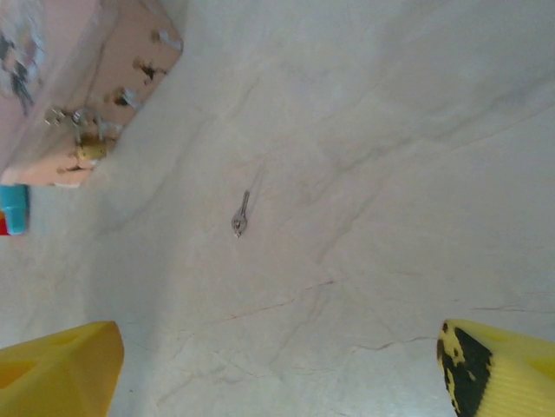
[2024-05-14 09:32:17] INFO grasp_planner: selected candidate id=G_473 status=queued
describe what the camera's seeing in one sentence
A small silvery metal item lies on a pale marbled surface, with a pinkish box with metal fittings at the upper left and the gripper's fingertips at the bottom corners.
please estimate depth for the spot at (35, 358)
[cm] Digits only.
7.1
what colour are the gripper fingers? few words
Yellow, one with black patches
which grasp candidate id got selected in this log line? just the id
G_473
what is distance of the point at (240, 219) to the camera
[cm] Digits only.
29.2
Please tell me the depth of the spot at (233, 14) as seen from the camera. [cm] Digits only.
30.5
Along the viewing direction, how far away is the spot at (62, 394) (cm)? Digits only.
7.0
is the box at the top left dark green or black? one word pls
Pink
